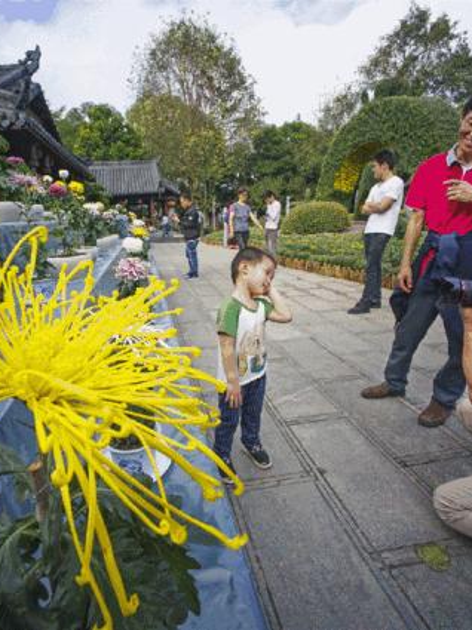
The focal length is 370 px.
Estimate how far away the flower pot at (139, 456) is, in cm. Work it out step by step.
Edge pixels: (111, 443), (165, 474)
True span: about 28.4 cm
Apparent span = sqrt((165 - 111)^2 + (474 - 443)^2) = 62 px
Distance from the camera = focal length * true span / apparent span = 370 * 28.4 / 62 = 169.5 cm
